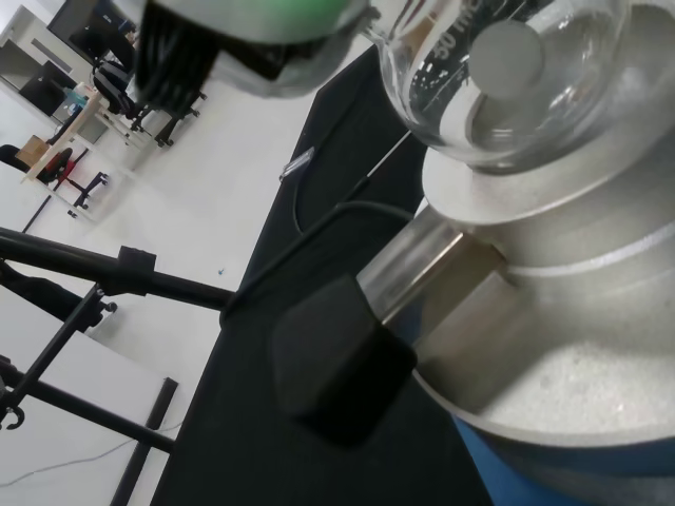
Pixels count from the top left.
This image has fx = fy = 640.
- In the real world, how wide is the black knob near x=339, y=357 (m)? Reply in plain English.
- The black knob near x=339, y=357 is approximately 0.030 m in width.
- The black knob near x=339, y=357 and the plate near x=548, y=199: which of them is farther from the lens? Reply in plain English.
- In terms of distance to the camera, between the black knob near x=339, y=357 and the plate near x=548, y=199 the larger belongs to the black knob.
